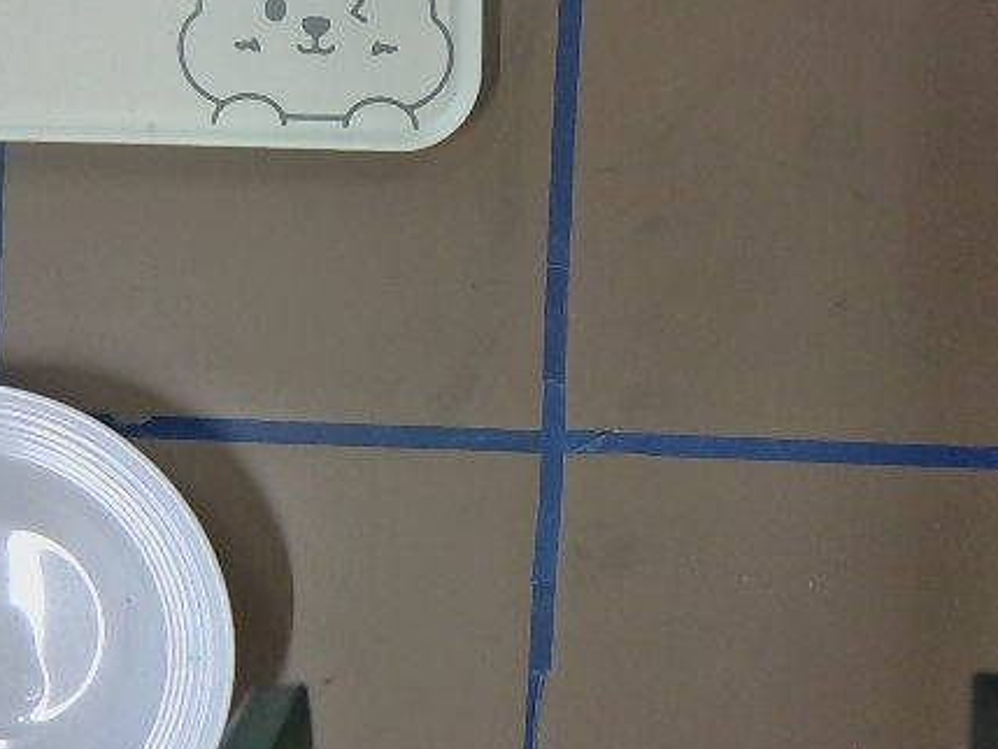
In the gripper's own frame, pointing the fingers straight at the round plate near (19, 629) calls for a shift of 244 mm to the left and 112 mm down.
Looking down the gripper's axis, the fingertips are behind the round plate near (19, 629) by 296 mm.
